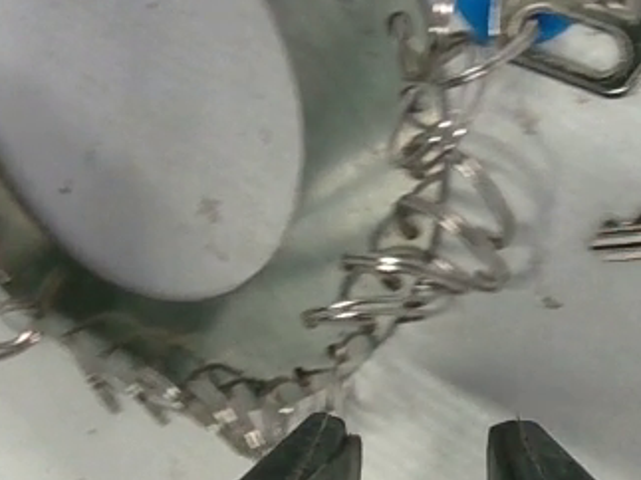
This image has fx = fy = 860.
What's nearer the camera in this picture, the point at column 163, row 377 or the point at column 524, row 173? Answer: the point at column 524, row 173
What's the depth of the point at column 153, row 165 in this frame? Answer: 18.2 centimeters
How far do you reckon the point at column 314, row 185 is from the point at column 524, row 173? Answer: 4.1 centimeters
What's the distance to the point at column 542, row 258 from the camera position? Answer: 14.2 centimeters
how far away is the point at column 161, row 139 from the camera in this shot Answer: 17.8 centimeters
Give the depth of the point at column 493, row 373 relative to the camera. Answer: 15.7 centimeters
